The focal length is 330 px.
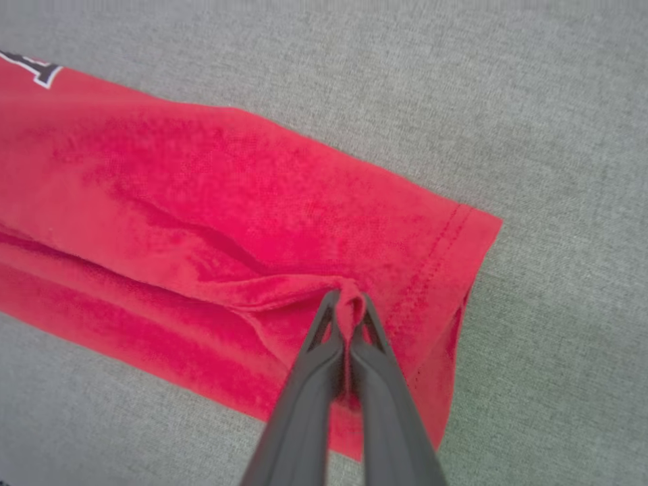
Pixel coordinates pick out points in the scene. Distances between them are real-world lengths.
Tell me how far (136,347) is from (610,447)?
0.203 metres

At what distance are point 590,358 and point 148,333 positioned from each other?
188 mm

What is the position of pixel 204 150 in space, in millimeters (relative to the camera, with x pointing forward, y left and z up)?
(151, 53, 41)

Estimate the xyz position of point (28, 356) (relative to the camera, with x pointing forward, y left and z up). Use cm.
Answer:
(17.8, 15.5, -6.0)

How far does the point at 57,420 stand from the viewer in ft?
0.563

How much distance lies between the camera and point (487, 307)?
13.6 cm

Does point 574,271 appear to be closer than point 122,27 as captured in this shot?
Yes

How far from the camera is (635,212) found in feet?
0.432

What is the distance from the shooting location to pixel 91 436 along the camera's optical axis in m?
0.167

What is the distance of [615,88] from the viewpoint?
0.467 ft

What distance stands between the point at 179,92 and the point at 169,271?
94 mm

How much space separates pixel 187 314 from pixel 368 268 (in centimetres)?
8.3

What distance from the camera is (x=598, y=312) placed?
5.06 inches

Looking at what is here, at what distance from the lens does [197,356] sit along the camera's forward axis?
0.490 ft

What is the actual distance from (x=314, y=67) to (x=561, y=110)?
116mm

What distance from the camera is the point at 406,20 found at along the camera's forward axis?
6.34 inches

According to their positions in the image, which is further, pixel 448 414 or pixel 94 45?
pixel 94 45

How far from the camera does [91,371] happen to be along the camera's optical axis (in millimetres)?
169

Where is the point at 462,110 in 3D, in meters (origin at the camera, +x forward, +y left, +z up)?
(0.150, -0.063, 0.061)
